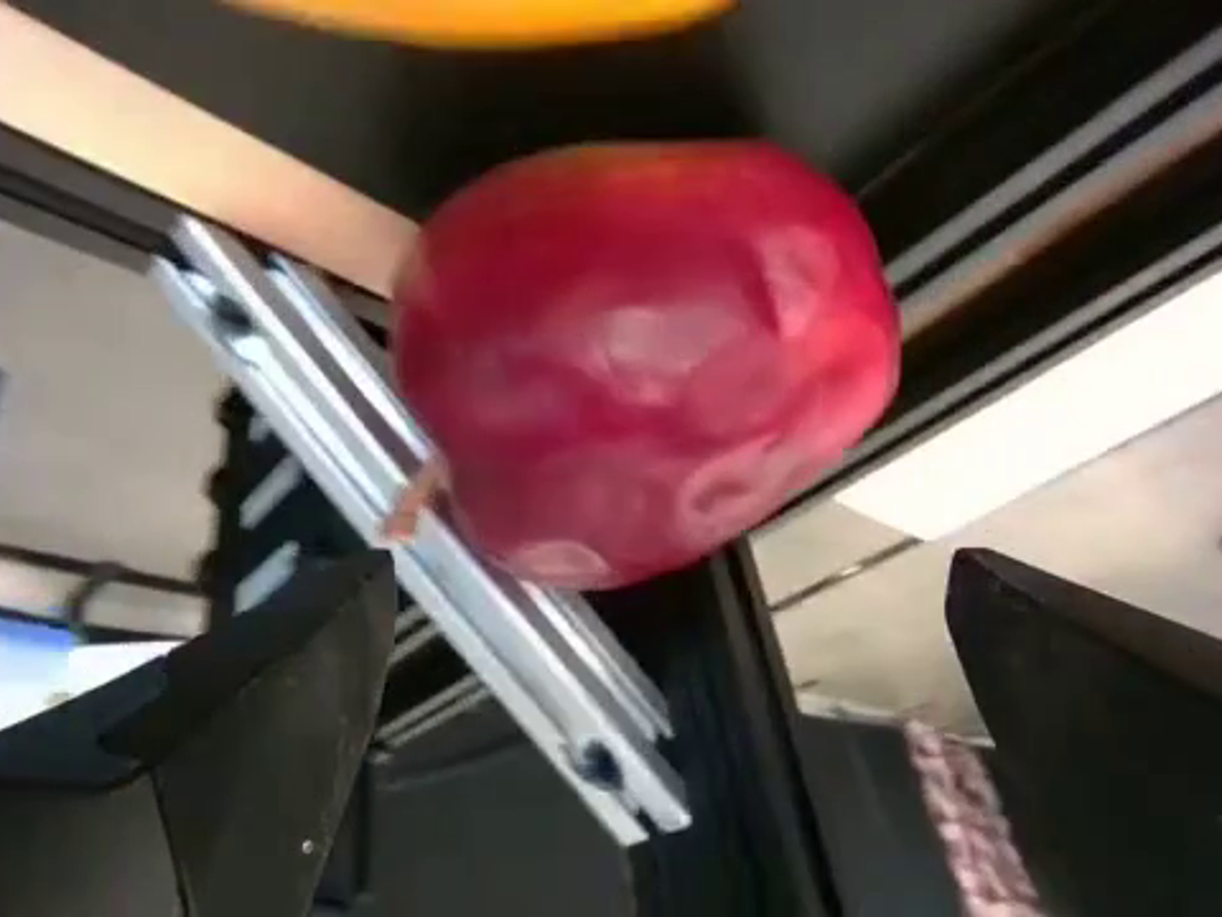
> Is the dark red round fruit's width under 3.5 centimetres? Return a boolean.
False
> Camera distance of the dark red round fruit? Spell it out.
Twelve centimetres
